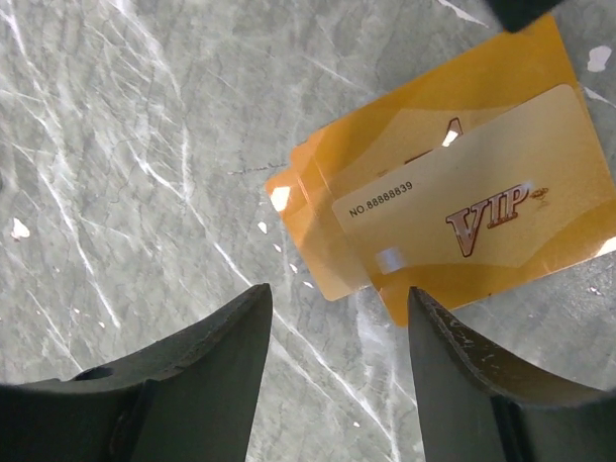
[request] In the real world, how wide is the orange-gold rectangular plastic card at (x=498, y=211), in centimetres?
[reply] 5.3 cm.
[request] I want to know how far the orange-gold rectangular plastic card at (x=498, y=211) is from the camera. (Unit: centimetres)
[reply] 14.3 cm.
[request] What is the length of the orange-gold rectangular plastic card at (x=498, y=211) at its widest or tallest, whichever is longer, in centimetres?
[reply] 8.6 cm.
